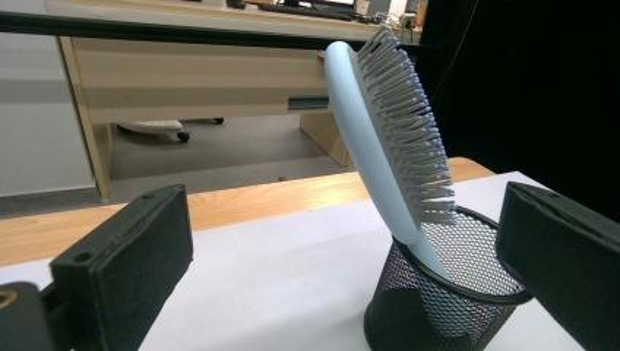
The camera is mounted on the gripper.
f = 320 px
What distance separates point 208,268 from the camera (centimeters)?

~27.9 centimeters

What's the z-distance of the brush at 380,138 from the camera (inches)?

~5.5 inches

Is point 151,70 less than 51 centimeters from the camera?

Nope

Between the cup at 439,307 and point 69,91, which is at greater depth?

Point 69,91

